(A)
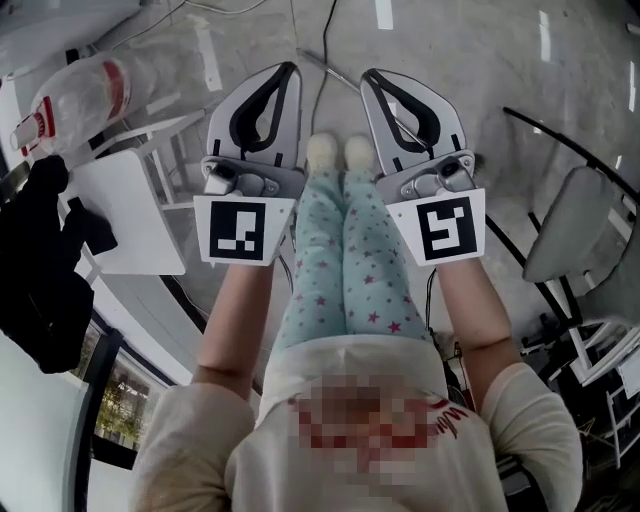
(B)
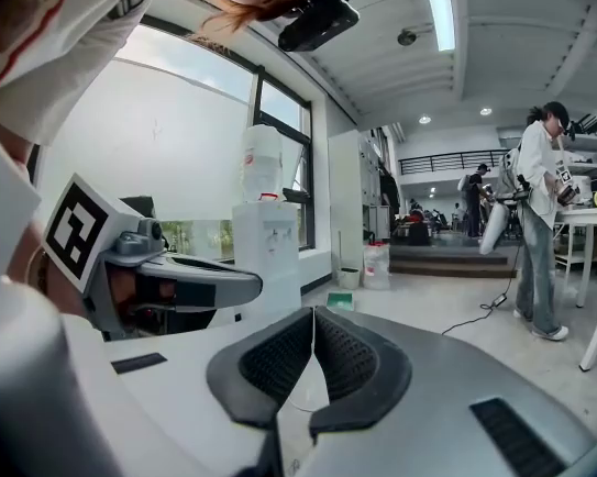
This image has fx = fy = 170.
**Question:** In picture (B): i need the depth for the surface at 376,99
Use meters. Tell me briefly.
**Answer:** 2.16 m from the camera.

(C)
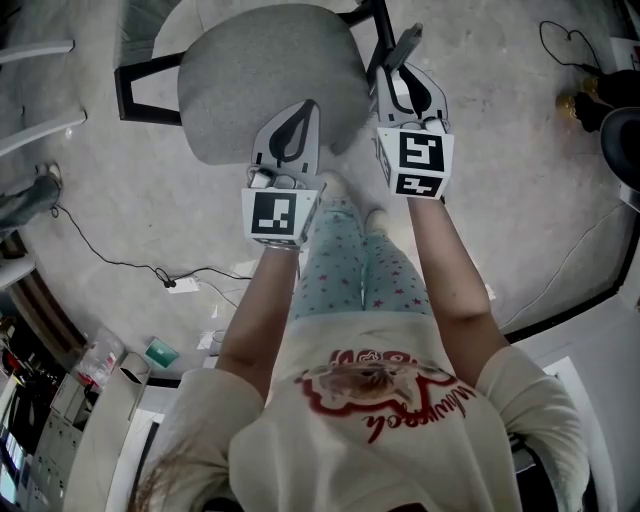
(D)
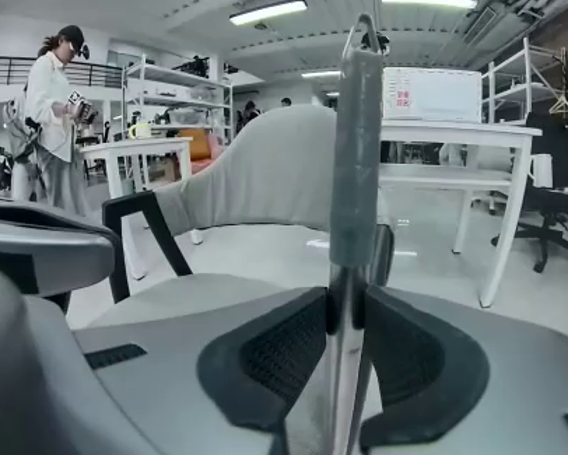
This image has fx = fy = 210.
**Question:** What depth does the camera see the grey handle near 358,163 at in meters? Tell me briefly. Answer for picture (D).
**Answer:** The camera is 0.09 m from the grey handle near 358,163.

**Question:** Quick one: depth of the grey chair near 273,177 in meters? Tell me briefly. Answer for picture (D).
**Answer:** The grey chair near 273,177 sits about 0.48 m away.

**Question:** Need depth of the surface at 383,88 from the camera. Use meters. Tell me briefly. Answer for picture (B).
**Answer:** 1.87 m, roughly.

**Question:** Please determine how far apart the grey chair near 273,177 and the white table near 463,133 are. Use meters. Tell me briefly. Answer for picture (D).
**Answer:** Close to 0.62 m.

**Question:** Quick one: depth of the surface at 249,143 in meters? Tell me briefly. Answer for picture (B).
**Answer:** 0.88 m.

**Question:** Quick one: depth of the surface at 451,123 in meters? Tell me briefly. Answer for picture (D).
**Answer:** Its depth is about 0.47 m.

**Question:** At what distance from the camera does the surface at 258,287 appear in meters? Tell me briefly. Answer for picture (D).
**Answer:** It's roughly 0.47 m from the lens.

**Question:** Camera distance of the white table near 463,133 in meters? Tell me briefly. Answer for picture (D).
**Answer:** 0.47 m from the camera.

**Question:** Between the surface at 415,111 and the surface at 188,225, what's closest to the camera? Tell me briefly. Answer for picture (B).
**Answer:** That's the surface at 188,225.

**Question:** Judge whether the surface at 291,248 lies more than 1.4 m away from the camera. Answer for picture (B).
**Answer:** No

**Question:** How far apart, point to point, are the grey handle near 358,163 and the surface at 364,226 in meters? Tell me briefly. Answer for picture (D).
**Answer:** Just about 0.03 m.

